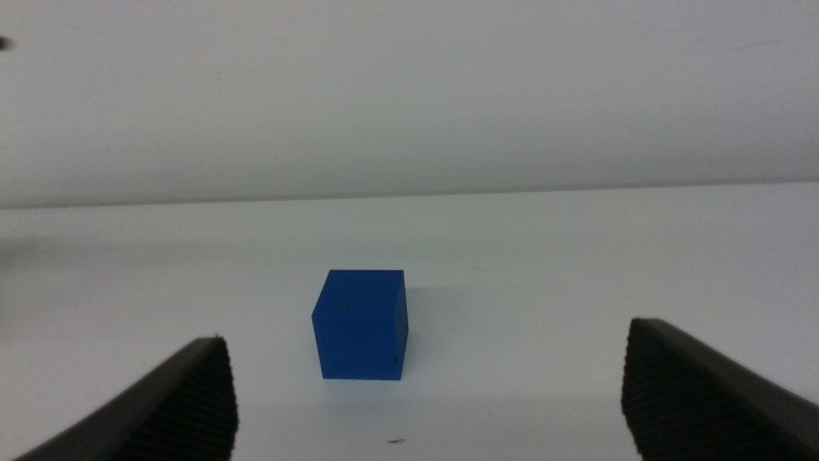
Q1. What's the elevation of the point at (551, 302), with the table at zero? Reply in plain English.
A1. Its height is 0 millimetres.

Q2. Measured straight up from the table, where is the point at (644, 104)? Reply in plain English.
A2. It's 69 millimetres up.

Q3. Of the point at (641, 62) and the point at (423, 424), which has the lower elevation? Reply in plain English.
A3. It's the point at (423, 424).

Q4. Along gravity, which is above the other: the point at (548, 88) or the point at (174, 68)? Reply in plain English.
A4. The point at (174, 68) is higher.

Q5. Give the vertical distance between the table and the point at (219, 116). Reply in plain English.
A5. It's 67 millimetres up.

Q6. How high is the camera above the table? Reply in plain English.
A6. The camera is at 253 millimetres.

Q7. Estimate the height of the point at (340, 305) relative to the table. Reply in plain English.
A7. Its height is 50 millimetres.

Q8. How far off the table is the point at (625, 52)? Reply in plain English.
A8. It's 123 millimetres up.

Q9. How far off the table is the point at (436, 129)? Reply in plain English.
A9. Its height is 47 millimetres.

